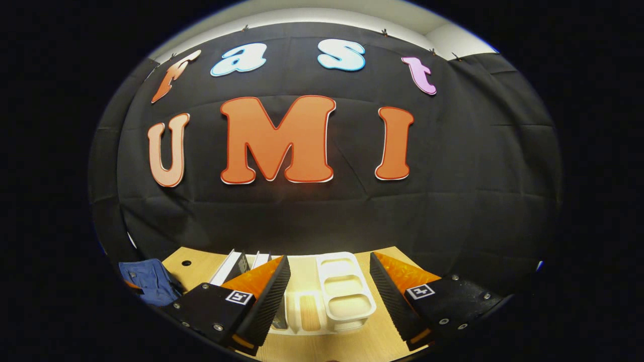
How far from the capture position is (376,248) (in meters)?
0.657

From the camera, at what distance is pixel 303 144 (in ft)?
1.598

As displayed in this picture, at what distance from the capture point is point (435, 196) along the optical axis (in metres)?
0.658

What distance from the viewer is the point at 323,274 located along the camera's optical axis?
0.330 m

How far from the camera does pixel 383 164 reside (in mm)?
568

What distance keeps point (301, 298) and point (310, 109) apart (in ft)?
2.194

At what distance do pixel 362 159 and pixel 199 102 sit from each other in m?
0.665

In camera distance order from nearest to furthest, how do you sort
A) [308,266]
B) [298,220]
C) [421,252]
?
[308,266], [298,220], [421,252]

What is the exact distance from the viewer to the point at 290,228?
0.560 meters

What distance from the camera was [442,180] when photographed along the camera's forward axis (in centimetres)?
65.3

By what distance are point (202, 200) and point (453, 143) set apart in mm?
1201

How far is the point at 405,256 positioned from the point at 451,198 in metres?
0.436

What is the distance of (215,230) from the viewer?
521mm

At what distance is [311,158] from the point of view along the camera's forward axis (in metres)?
0.504

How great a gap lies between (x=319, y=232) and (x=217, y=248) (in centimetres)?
45.8

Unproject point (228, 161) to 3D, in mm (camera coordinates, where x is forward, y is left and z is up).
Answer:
(456, 306, 85)

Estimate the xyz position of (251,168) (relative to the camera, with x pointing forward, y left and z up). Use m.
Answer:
(0.476, 0.226, 0.060)

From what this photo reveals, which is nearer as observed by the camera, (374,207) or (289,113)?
(289,113)

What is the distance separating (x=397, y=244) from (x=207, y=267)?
0.872m

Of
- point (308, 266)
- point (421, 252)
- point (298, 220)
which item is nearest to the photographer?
point (308, 266)

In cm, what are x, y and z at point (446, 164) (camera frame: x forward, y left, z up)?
(64.6, -62.9, 11.9)

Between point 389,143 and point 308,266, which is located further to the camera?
point 389,143
